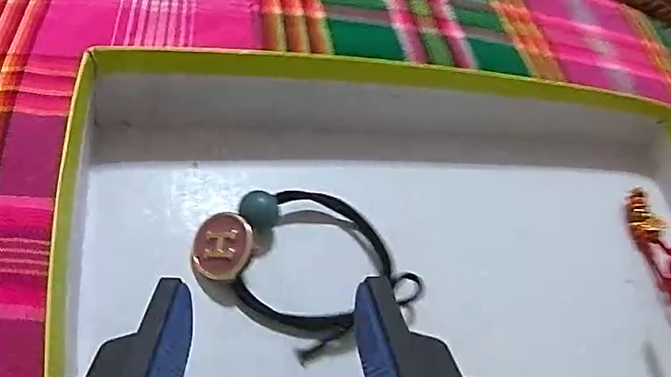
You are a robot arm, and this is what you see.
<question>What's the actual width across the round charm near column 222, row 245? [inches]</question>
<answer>0.7</answer>
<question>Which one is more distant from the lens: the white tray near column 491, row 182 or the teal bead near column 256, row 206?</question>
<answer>white tray</answer>
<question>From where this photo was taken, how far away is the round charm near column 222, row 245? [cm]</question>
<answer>15.8</answer>
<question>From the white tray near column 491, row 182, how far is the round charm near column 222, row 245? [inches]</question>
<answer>4.6</answer>
